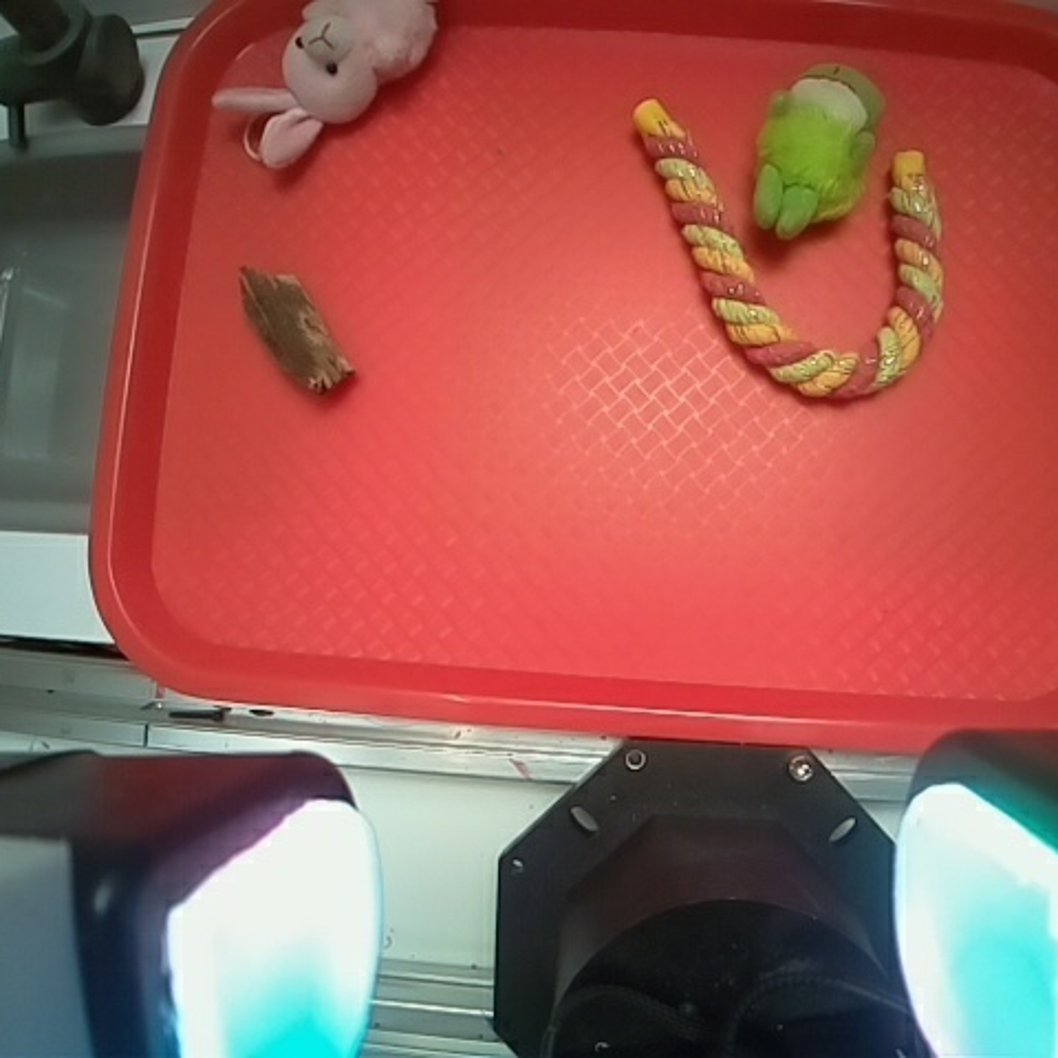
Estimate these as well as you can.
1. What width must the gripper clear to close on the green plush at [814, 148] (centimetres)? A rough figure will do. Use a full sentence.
The real-world width of the green plush at [814, 148] is close to 4 centimetres.
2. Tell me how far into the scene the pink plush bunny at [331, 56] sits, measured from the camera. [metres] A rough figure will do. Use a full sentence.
The camera sees the pink plush bunny at [331, 56] at a depth of 0.27 metres.
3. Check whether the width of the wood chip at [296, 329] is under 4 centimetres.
Yes.
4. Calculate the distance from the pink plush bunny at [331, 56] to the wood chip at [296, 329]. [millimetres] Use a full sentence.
Measured in 3D, the distance from the pink plush bunny at [331, 56] to the wood chip at [296, 329] is 108 millimetres.
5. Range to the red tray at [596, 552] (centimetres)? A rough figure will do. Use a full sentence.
The red tray at [596, 552] is at a depth of 28 centimetres.
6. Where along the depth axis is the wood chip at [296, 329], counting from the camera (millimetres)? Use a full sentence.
From the lens, the wood chip at [296, 329] is about 273 millimetres away.
